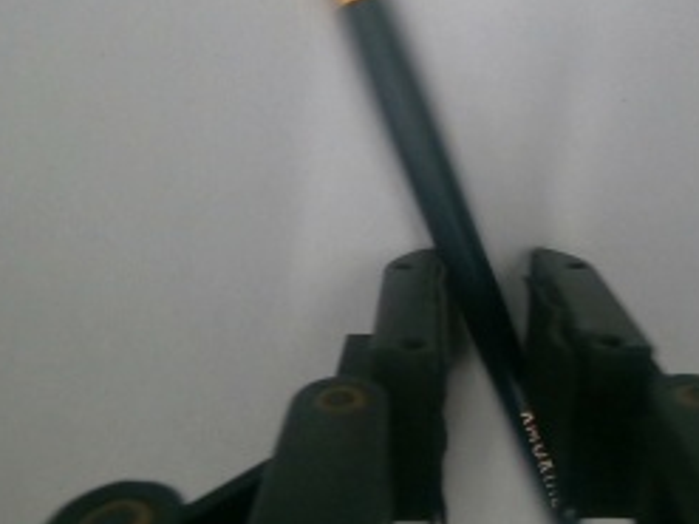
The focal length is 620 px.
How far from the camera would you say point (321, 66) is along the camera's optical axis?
10.0 centimetres

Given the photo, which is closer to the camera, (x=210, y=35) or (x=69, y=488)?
(x=210, y=35)

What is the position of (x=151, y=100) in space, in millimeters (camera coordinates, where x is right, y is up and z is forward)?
(-32, 26, 105)

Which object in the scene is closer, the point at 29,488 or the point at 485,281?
the point at 485,281

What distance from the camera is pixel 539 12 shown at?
0.306 feet

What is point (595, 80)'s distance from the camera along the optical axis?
0.10m

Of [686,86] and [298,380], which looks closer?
[686,86]

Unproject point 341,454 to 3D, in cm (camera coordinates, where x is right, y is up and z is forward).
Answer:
(-0.1, -1.8, 5.7)

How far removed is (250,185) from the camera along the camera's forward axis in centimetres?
10.6

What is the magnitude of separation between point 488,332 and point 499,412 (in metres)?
0.02

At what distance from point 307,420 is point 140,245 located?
6.1cm

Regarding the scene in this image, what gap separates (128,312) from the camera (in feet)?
0.38

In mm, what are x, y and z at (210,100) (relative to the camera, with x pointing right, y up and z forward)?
(-22, 26, 104)

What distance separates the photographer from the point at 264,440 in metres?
0.12

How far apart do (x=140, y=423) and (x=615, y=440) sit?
8.7 cm

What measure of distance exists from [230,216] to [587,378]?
6.6 centimetres

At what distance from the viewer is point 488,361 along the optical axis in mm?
93

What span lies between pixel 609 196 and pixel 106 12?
0.09m

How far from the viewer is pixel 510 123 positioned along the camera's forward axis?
9.8 cm

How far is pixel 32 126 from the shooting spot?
0.11m

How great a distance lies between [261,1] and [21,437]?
0.298ft
